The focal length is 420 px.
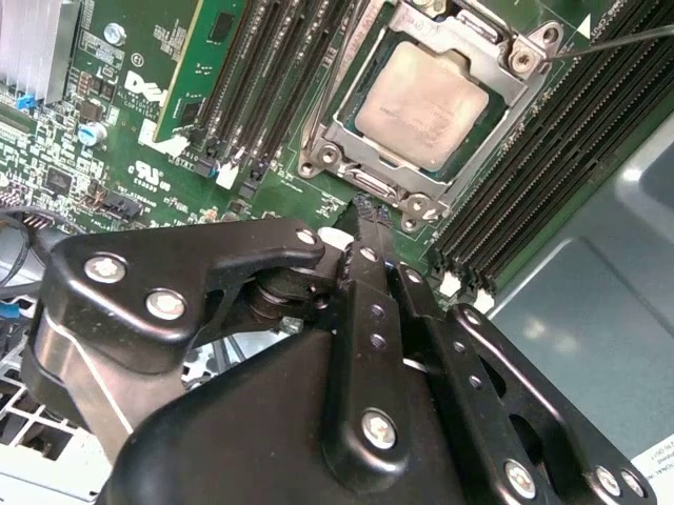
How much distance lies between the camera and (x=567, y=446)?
8.6 centimetres

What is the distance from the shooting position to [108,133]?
18.7 centimetres

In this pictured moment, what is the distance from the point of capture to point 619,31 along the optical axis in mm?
155

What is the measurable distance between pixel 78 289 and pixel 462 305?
0.10 metres

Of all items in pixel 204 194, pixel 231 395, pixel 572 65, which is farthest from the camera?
pixel 204 194

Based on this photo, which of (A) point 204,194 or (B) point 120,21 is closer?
(B) point 120,21

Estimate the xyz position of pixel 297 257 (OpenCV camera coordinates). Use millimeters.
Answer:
(-9, 2, 106)

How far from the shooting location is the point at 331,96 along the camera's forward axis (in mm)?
172

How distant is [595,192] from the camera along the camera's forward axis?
0.623 feet

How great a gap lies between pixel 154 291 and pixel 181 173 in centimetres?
13.9

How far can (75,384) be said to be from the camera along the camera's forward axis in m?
0.07

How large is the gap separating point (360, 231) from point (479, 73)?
79mm

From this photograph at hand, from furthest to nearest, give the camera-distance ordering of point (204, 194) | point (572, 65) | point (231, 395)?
point (204, 194), point (572, 65), point (231, 395)

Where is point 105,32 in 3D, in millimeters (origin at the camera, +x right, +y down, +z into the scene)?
(-90, -86, 163)

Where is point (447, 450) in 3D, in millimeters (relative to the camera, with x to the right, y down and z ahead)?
(20, 35, 73)

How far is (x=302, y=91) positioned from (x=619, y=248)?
143 millimetres

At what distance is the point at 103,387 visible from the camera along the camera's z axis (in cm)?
6.1

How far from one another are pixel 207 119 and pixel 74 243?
11.9 centimetres

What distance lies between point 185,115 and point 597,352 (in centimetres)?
18.0

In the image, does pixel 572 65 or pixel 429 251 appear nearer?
pixel 572 65

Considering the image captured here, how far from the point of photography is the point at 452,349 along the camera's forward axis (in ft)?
0.30

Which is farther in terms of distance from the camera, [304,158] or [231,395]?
[304,158]

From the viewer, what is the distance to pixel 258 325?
107mm
